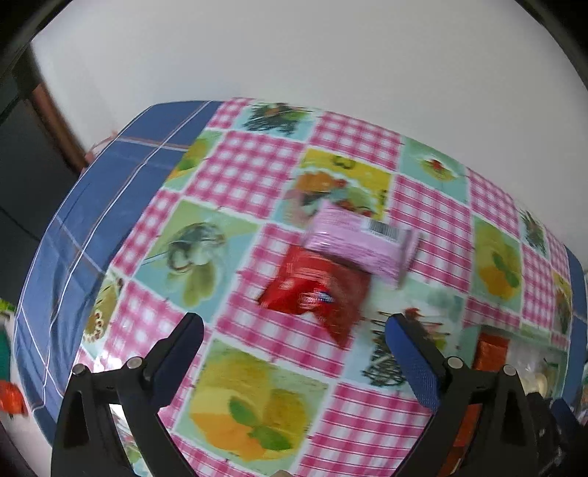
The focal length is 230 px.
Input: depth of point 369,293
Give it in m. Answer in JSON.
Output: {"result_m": 0.207}
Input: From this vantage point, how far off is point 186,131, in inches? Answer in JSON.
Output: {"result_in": 12.8}
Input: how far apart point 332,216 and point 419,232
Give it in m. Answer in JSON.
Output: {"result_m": 0.110}
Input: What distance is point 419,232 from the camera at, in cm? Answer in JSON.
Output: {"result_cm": 22.7}
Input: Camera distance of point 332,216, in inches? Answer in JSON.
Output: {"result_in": 8.1}
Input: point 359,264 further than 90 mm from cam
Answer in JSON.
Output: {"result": true}
